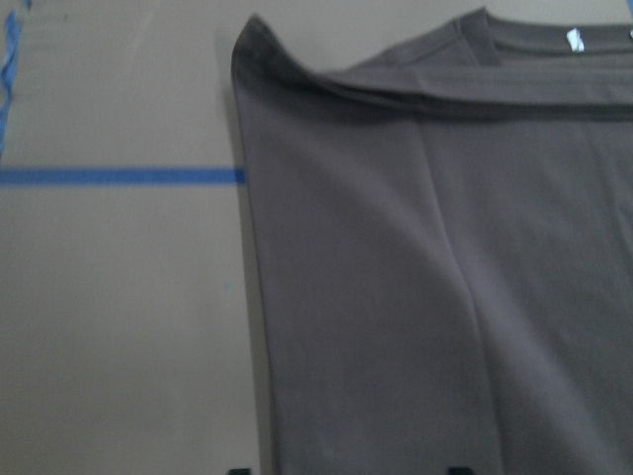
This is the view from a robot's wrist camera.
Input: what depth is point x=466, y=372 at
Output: ~22.7 centimeters.
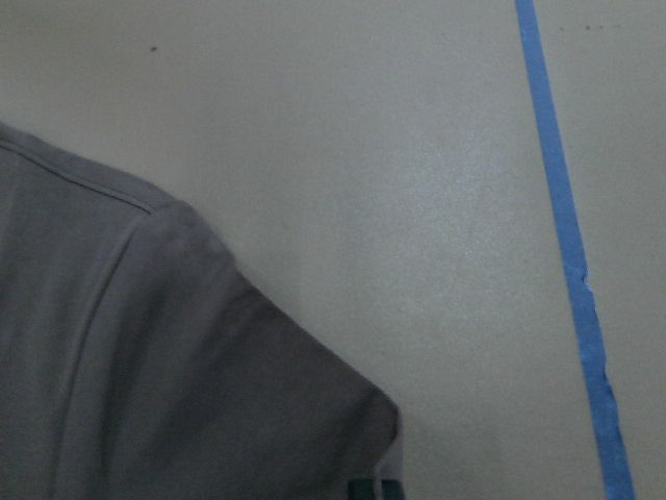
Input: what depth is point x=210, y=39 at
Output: ~28.8 centimeters.
